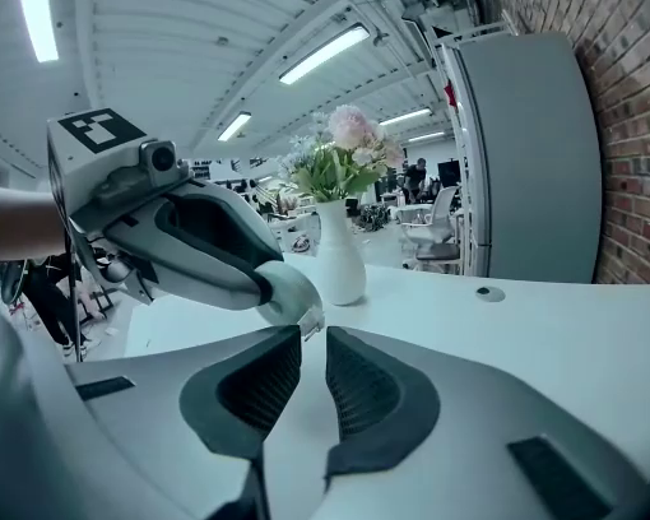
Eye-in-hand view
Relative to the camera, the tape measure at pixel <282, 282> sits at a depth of 0.10 m.
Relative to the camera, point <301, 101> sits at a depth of 2.83 m.
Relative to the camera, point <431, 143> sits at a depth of 3.91 m.
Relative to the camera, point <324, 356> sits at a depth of 0.27 m.
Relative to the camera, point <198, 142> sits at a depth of 3.30 m.
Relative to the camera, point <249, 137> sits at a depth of 3.65 m.
